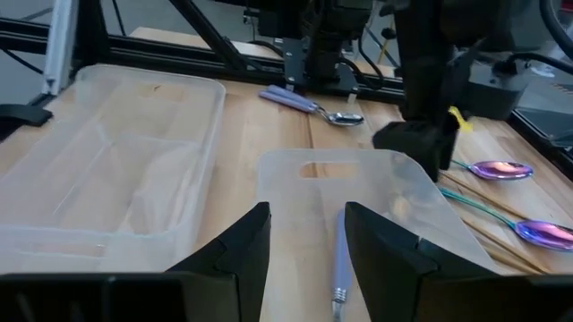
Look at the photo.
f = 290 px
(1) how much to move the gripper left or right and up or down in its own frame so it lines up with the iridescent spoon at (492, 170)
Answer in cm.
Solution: Right: 27.3 cm, down: 9.2 cm
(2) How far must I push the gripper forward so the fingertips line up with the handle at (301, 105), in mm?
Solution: Roughly 364 mm
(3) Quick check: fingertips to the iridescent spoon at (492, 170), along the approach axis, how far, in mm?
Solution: Roughly 269 mm
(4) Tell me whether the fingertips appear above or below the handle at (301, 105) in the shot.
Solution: Below
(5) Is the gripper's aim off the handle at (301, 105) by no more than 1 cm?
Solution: Nope
